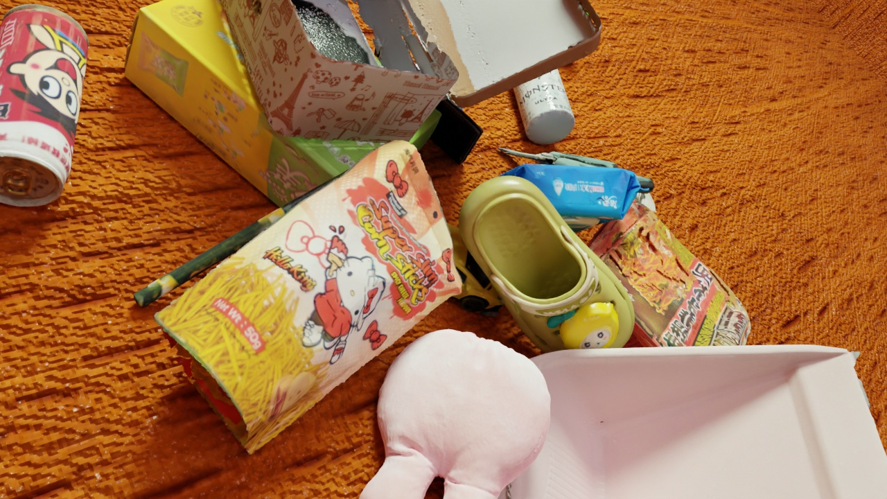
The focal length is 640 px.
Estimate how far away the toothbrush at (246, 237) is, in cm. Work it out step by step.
Opposite edges: (134, 299), (344, 173)
Real size parallel to the image plane: about 16.6 cm
Apparent size = sqrt((344 - 134)^2 + (299 - 173)^2) = 245 px
Distance from the camera = focal length * real size / apparent size = 640 * 16.6 / 245 = 43.4 cm
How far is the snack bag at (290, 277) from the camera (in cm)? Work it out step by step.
Opposite edges: (196, 388), (438, 198)
Real size parallel to the image plane: about 20.2 cm
Apparent size = sqrt((438 - 196)^2 + (388 - 198)^2) = 308 px
Distance from the camera = focal length * real size / apparent size = 640 * 20.2 / 308 = 42.0 cm
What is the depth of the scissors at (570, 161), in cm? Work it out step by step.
Opposite edges: (500, 148), (652, 190)
Real size parallel to the image plane: about 17.1 cm
Apparent size = sqrt((652 - 500)^2 + (190 - 148)^2) = 158 px
Distance from the camera = focal length * real size / apparent size = 640 * 17.1 / 158 = 69.3 cm
